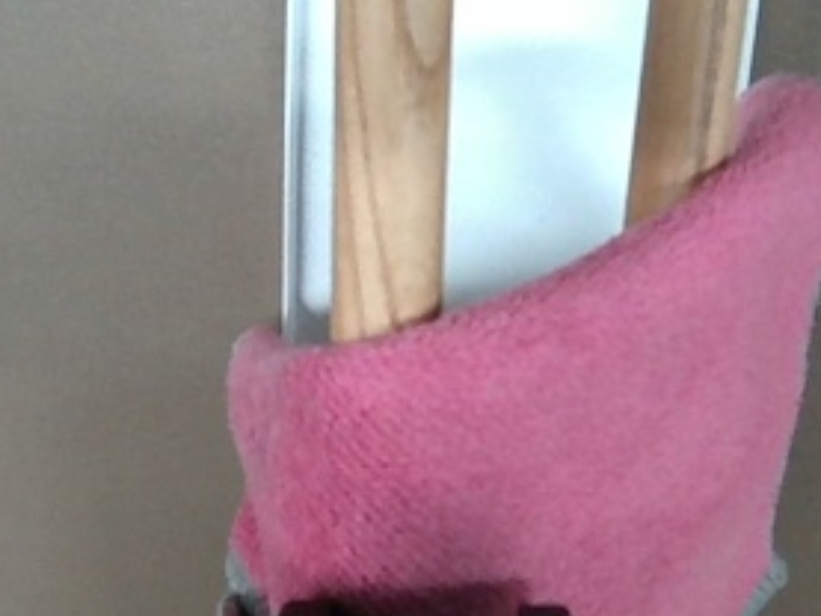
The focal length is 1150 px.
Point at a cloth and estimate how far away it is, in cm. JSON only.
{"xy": [567, 442], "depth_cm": 16.2}
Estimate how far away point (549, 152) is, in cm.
27.3
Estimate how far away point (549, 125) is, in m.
0.27
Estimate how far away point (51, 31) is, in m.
0.27
